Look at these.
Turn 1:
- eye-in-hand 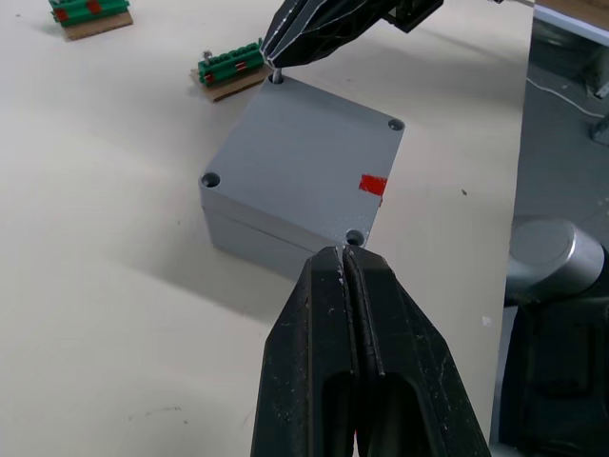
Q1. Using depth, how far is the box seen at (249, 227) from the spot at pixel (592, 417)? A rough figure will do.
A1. Approximately 29 cm.

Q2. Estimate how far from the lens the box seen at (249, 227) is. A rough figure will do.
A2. Approximately 16 cm.

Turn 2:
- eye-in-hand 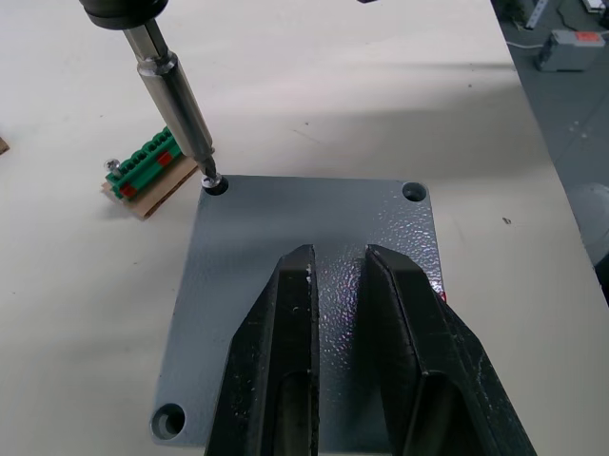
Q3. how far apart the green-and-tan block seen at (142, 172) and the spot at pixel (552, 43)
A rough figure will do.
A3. Approximately 157 cm.

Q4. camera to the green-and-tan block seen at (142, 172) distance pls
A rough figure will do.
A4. Approximately 17 cm.

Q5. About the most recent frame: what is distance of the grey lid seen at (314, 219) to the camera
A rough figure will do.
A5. Approximately 11 cm.

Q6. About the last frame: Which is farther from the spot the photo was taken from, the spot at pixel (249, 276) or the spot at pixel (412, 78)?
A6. The spot at pixel (412, 78).

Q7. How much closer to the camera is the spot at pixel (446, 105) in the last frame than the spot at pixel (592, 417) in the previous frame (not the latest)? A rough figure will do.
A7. 5 cm.

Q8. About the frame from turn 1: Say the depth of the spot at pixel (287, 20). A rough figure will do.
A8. Approximately 17 cm.

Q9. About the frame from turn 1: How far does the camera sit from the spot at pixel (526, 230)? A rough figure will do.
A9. Approximately 37 cm.

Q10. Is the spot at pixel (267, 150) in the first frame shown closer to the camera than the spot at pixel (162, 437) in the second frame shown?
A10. No.

